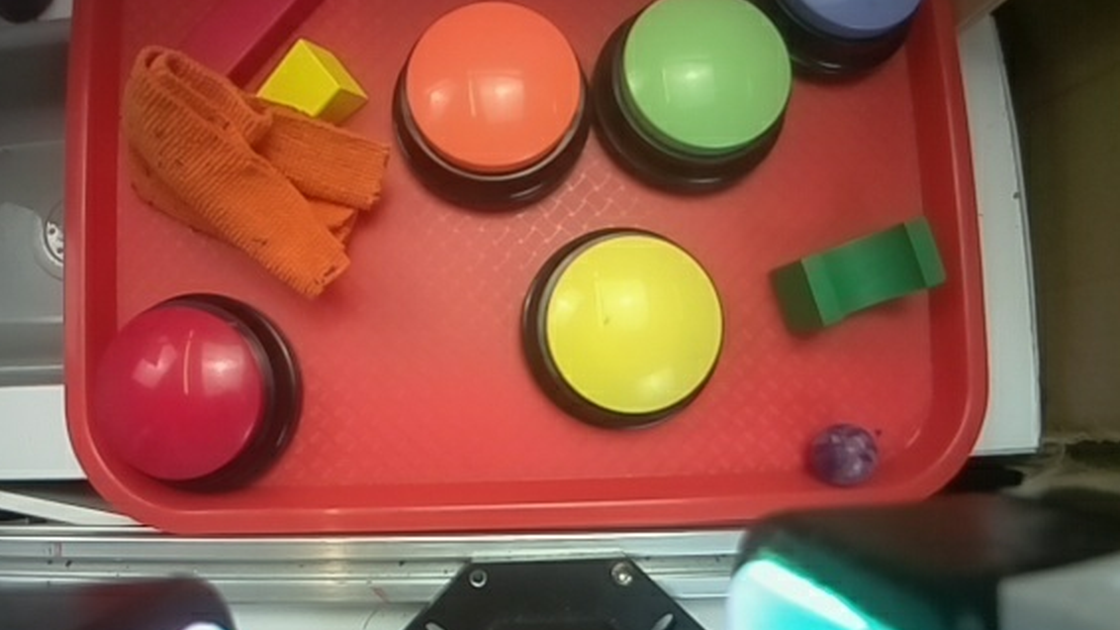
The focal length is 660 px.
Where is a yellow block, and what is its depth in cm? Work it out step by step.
Location: (311, 82)
Edges: (278, 62), (349, 115)
Apparent span = sqrt((349 - 278)**2 + (115 - 62)**2) = 89 px
Real span ~ 3.6 cm
Depth = focal length * real span / apparent span = 660 * 3.6 / 89 = 26.7 cm
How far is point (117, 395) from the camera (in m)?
0.262
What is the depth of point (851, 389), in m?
0.296
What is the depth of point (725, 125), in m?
0.267
